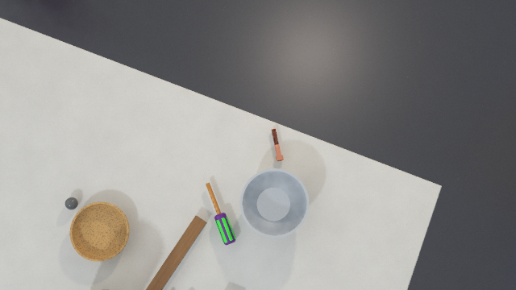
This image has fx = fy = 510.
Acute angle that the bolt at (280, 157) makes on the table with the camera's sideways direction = 79 deg
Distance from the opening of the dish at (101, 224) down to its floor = 0.020 meters
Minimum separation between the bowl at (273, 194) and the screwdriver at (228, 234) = 0.040 meters
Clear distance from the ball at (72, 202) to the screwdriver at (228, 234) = 0.255 meters
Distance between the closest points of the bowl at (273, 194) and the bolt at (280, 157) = 0.035 meters
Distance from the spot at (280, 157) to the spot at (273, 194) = 0.075 meters
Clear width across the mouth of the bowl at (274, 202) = 0.122 meters
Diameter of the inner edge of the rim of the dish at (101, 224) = 0.106 meters
